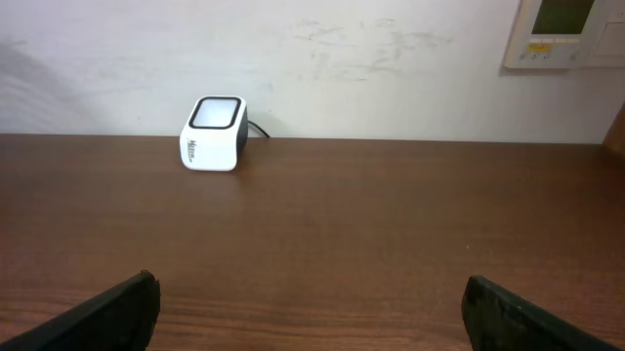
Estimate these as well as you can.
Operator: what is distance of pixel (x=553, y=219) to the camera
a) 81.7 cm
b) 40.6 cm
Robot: b
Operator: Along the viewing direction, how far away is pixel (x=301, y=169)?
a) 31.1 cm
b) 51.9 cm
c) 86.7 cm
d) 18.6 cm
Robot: b
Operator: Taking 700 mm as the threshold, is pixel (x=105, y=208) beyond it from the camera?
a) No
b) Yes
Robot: a
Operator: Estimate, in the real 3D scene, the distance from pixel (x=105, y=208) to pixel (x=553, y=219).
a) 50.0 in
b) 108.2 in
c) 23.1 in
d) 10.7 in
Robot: c
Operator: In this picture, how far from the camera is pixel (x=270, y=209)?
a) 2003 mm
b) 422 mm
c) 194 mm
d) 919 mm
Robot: b
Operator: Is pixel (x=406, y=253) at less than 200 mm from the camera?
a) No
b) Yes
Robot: a
